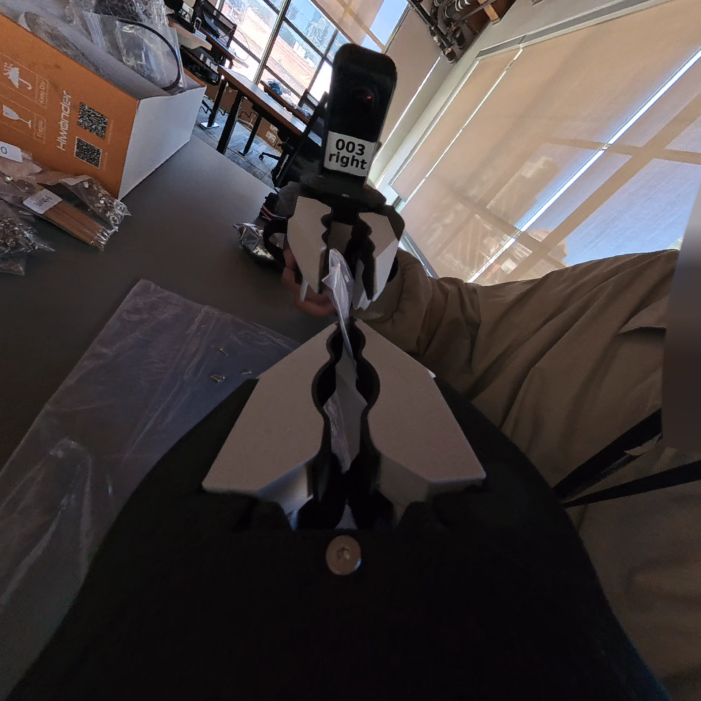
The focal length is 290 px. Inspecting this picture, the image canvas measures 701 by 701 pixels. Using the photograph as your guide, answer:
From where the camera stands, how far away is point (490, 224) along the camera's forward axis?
101.32 inches

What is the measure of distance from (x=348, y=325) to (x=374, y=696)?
106 mm

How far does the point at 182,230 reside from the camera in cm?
30.2

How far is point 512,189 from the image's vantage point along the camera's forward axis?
2.51 meters

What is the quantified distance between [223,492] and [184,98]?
1.572ft

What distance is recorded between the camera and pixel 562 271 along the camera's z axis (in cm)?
37.3

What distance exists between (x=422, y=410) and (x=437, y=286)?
1.092 ft

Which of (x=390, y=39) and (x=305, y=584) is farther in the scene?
(x=390, y=39)

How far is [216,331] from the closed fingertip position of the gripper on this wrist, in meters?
0.14

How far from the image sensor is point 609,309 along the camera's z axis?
12.34 inches

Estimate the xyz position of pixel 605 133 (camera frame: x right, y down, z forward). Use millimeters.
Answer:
(1683, -1437, 1944)

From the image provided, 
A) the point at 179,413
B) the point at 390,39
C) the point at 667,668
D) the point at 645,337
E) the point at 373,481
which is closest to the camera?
the point at 373,481

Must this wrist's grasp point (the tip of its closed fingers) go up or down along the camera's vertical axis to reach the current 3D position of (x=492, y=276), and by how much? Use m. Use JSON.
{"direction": "up", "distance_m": 0.571}

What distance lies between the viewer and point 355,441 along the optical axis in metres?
0.25

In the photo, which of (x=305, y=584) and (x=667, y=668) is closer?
(x=305, y=584)

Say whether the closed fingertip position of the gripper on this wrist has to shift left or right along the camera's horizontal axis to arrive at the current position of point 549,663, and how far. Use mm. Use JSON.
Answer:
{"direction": "right", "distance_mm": 27}

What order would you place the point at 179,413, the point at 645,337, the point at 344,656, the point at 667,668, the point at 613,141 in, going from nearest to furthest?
the point at 344,656 → the point at 179,413 → the point at 667,668 → the point at 645,337 → the point at 613,141

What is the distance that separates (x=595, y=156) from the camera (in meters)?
1.94

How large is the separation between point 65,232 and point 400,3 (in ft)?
21.96

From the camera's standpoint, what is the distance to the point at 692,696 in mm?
207

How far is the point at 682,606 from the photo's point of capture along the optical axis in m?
0.22

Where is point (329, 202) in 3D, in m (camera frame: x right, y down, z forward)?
(-0.016, -0.114, 0.228)

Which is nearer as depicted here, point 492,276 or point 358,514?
point 358,514

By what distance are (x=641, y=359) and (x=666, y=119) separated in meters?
2.40

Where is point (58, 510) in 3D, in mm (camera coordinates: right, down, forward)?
(-116, 63, 116)

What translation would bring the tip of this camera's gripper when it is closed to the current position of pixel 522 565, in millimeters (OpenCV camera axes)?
(30, 52, -101)

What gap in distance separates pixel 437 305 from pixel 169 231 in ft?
1.02
